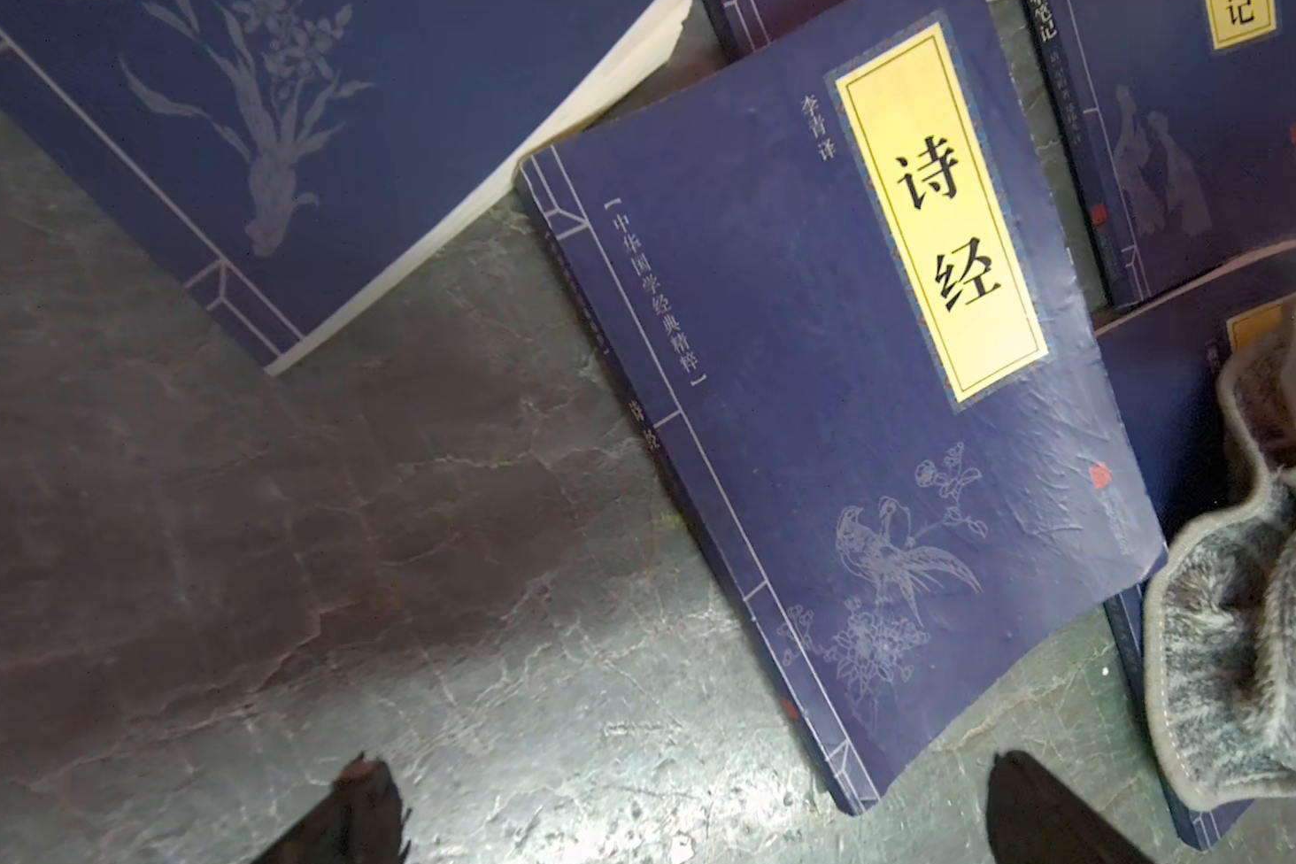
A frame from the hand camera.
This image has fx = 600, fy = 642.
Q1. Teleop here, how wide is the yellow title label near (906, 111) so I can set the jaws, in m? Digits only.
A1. 0.033

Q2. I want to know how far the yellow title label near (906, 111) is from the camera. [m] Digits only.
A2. 0.166

